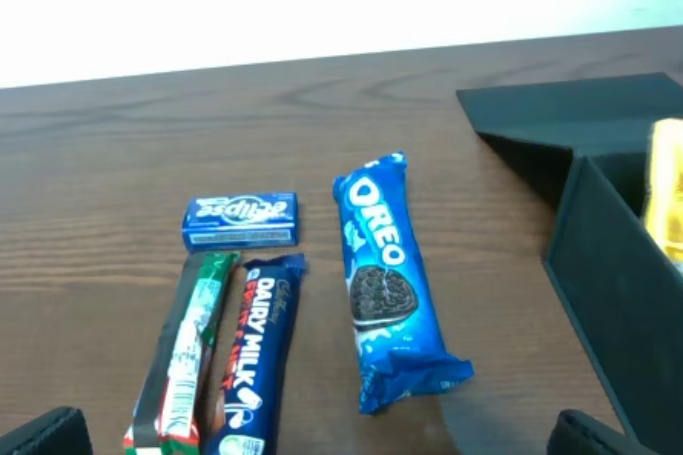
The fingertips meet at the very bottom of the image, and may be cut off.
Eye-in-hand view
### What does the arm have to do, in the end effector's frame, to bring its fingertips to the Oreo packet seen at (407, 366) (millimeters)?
right by 43, down by 73, forward by 114

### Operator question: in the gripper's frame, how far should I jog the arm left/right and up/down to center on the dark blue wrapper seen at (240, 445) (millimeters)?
left by 33, down by 102

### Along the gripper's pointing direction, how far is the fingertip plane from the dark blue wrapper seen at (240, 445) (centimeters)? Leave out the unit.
9.5

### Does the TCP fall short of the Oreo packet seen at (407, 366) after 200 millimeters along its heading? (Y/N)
N

